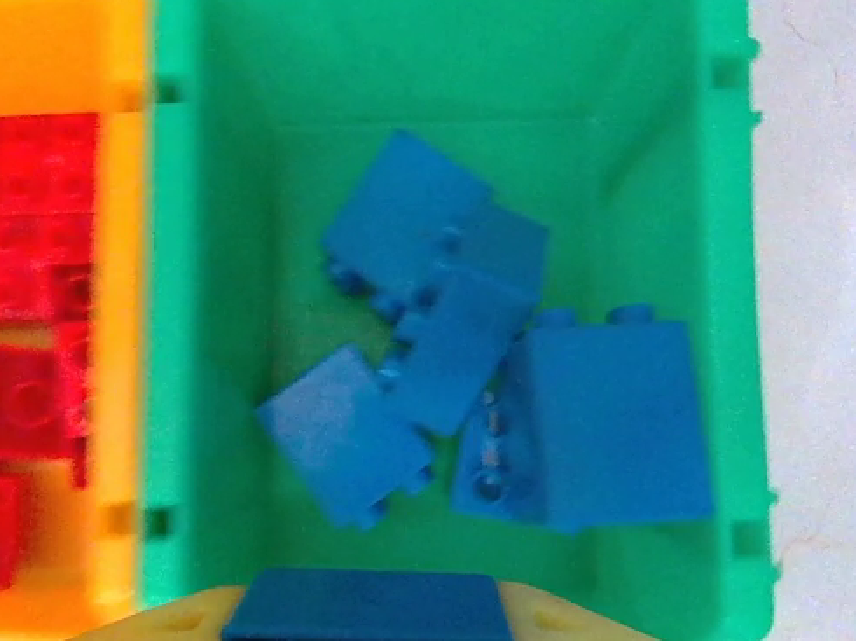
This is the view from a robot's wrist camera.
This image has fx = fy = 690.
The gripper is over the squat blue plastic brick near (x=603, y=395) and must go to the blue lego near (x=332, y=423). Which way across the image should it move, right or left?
Left.
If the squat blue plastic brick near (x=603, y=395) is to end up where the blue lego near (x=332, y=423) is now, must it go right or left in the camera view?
Left.
